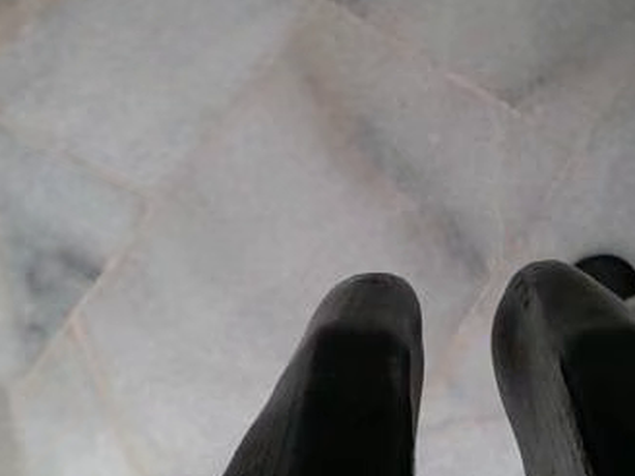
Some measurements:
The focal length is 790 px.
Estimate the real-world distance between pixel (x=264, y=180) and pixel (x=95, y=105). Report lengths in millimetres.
173
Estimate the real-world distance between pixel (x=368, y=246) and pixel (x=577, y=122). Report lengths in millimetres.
199
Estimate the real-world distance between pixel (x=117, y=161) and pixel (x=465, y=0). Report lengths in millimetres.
337
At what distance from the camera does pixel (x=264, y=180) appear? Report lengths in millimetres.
689
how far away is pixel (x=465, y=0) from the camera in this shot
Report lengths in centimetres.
63.5
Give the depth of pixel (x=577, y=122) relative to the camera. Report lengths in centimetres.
61.1
